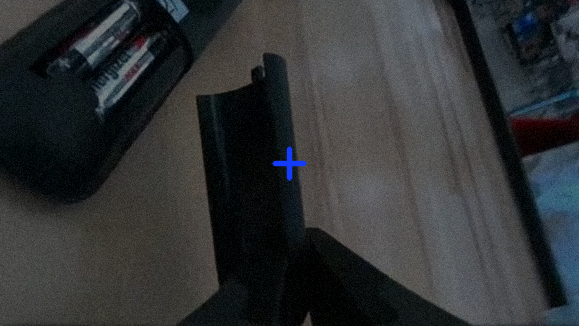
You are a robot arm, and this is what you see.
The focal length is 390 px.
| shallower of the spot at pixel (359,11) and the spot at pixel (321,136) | The spot at pixel (321,136) |
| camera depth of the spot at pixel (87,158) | 4.2 in |
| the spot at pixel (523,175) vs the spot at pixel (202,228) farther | The spot at pixel (523,175) |
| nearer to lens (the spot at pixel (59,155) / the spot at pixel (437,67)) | The spot at pixel (59,155) |
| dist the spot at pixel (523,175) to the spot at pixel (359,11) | 14.5 in |
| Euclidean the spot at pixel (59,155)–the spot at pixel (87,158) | 0.3 in |
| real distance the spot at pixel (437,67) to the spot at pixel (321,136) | 11.4 in |
